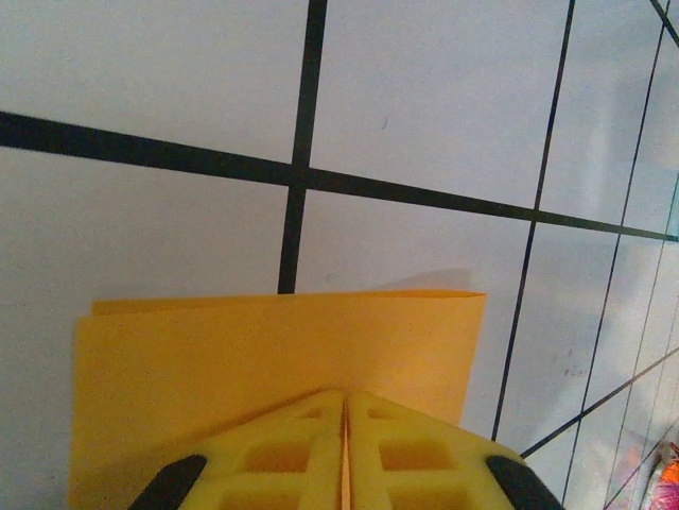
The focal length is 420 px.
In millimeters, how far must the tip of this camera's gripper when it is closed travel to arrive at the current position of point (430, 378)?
30

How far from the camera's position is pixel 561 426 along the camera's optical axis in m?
0.204

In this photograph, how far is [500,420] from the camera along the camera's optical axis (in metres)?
0.155

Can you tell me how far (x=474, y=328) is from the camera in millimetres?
122

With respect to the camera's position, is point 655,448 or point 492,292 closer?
point 492,292

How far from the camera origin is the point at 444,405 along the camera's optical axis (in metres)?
0.120

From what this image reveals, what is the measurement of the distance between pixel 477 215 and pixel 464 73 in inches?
1.50

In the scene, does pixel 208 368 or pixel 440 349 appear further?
pixel 440 349

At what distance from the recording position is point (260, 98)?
0.069m

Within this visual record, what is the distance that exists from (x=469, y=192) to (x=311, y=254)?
0.055 m

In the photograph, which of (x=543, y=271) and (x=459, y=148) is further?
(x=543, y=271)

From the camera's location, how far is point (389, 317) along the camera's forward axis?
9.8 cm

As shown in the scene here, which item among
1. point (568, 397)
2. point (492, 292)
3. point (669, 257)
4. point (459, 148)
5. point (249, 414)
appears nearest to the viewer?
point (249, 414)

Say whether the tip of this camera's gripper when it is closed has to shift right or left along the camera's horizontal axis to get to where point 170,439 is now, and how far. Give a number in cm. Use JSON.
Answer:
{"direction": "left", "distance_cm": 2.9}

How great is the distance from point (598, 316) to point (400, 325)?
0.162 meters

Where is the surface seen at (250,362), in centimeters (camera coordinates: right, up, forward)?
(-1.6, -1.9, 7.6)

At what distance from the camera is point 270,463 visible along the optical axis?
0.238 feet

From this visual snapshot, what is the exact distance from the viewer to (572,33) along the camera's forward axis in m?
0.138

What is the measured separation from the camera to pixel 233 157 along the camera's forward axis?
0.068 m

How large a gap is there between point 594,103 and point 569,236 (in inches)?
2.04

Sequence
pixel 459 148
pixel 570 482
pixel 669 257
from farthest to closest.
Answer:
pixel 669 257 > pixel 570 482 > pixel 459 148

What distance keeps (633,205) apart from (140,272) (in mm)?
243

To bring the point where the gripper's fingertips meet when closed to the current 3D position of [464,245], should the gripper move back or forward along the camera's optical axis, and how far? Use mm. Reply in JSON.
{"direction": "forward", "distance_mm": 24}

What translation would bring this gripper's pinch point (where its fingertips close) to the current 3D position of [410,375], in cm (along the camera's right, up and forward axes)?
(1.7, 0.4, 1.3)

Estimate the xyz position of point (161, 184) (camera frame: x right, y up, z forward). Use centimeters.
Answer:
(-2.6, 1.1, 6.2)

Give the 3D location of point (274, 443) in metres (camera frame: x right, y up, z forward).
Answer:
(-0.011, -0.032, 0.071)

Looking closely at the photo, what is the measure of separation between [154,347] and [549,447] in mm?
200
